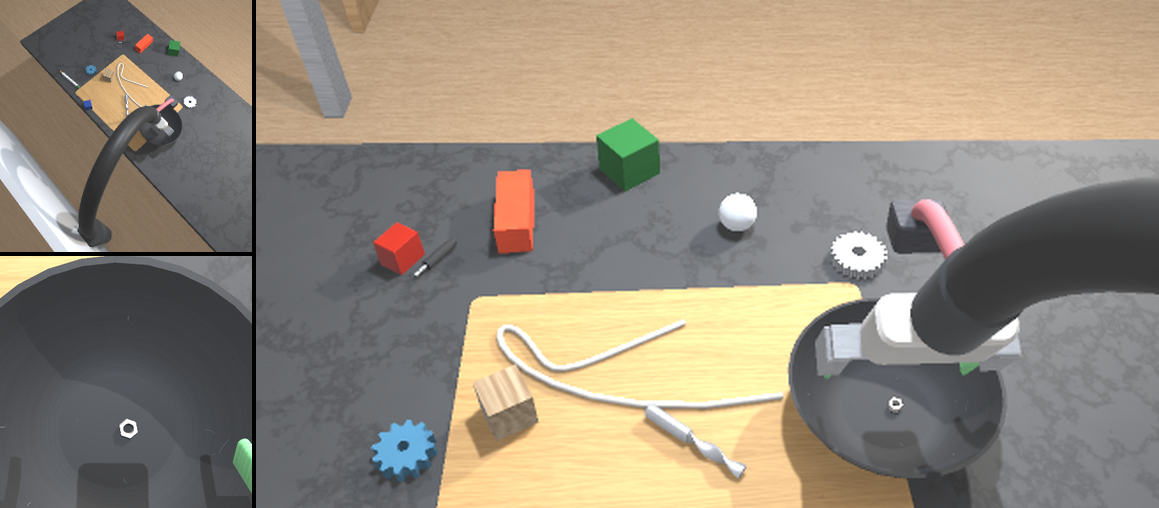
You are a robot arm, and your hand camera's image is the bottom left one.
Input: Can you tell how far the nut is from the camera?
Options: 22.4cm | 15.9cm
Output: 15.9cm
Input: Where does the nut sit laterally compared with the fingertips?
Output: right: 1.1cm
